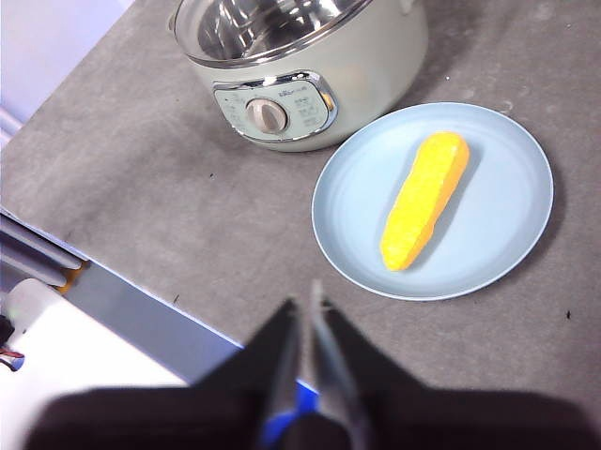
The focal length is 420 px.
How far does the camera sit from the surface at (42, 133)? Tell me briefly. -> In this image, the depth of the surface at (42, 133) is roughly 725 mm.
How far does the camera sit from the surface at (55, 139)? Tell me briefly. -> In this image, the depth of the surface at (55, 139) is roughly 697 mm.
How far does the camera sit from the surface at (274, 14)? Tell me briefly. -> In this image, the depth of the surface at (274, 14) is roughly 509 mm.
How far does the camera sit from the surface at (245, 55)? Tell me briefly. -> In this image, the depth of the surface at (245, 55) is roughly 498 mm.
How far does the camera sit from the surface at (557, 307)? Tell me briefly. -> In this image, the depth of the surface at (557, 307) is roughly 304 mm.
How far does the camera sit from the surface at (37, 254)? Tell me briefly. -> In this image, the depth of the surface at (37, 254) is roughly 1548 mm.
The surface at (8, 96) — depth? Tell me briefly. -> The surface at (8, 96) lies at roughly 1312 mm from the camera.
